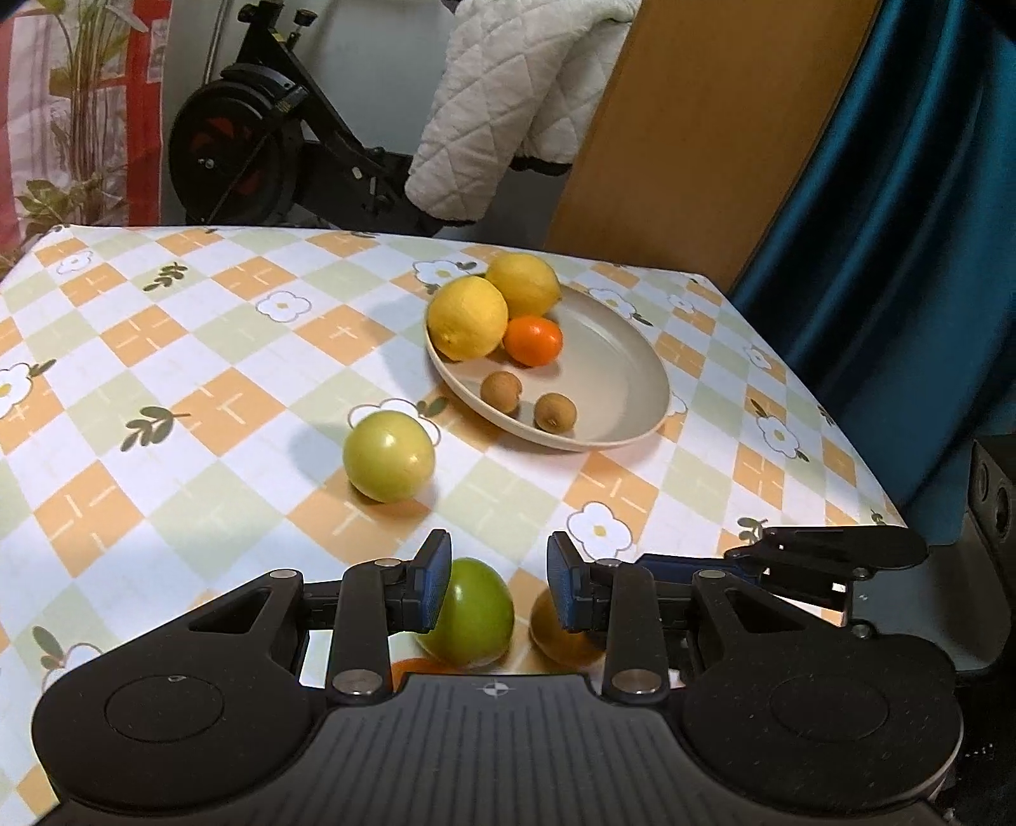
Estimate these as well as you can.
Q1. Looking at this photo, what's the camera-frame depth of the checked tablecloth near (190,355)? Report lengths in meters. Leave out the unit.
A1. 0.274

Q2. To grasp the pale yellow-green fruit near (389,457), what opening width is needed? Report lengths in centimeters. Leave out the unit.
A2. 4.7

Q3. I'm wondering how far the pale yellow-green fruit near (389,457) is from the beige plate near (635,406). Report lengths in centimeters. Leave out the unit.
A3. 20.9

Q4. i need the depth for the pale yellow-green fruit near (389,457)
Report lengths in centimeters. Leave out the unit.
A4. 22.4

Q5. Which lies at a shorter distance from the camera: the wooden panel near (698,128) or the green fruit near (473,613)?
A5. green fruit

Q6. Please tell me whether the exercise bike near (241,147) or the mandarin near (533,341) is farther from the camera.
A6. exercise bike

